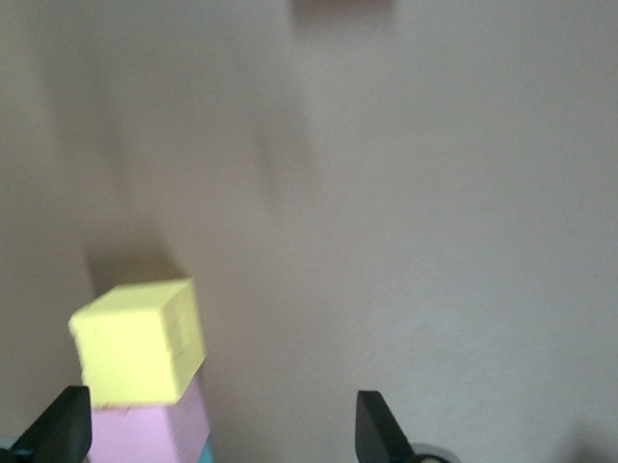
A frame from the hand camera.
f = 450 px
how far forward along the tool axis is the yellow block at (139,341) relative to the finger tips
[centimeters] 9.7 cm.
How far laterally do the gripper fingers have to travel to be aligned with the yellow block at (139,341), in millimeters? Approximately 56 mm to the left.
